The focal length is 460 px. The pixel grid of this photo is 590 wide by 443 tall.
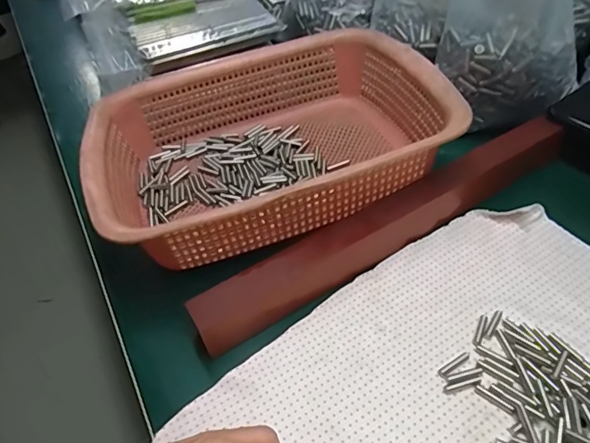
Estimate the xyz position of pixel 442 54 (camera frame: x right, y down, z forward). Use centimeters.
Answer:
(14.3, -16.1, 44.2)

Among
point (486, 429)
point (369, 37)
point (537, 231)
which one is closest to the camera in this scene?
point (486, 429)

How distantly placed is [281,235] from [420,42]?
271 mm

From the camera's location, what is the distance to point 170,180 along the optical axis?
0.43 meters

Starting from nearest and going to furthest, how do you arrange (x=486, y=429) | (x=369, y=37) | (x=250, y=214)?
(x=486, y=429) → (x=250, y=214) → (x=369, y=37)

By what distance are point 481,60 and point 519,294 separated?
0.688 feet

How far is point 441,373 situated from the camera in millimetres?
287

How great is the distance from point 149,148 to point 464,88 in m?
0.32

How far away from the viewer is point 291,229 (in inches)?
14.08

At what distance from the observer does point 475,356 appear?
29.3 cm

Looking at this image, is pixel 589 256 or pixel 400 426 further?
pixel 589 256

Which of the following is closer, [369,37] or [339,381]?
[339,381]

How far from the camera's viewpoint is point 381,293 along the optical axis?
336mm

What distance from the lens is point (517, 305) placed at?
0.32 metres

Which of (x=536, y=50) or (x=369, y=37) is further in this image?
(x=369, y=37)

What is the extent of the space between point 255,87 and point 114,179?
181 millimetres

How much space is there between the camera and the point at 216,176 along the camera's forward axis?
0.44 meters

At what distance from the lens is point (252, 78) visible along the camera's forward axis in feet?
1.55

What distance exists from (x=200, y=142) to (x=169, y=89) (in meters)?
0.06

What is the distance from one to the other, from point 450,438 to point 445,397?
0.078ft

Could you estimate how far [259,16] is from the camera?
0.47m

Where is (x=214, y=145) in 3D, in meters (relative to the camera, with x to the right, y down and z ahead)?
(-0.084, -0.079, 0.473)

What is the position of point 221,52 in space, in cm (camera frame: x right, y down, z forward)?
(-7.6, -17.4, 47.0)
